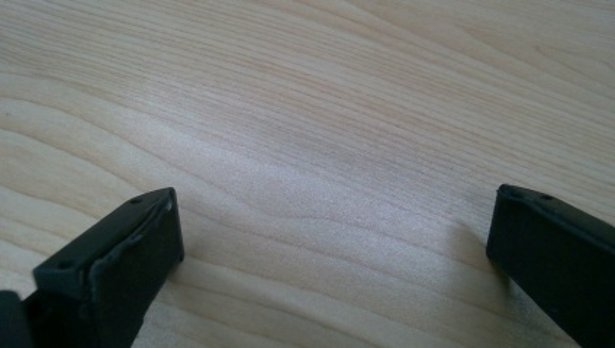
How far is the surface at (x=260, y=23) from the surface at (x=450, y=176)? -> Just about 10.7 centimetres.
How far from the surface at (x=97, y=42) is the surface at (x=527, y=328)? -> Looks like 19.4 centimetres.
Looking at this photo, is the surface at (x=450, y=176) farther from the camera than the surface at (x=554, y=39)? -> no
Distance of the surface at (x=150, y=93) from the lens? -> Maybe 12.8 centimetres.
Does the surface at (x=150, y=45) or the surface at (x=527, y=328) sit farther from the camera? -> The farther one is the surface at (x=150, y=45).
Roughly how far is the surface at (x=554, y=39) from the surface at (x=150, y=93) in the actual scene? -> Roughly 17.8 centimetres.
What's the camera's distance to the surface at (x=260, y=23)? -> Depth: 14.6 centimetres.
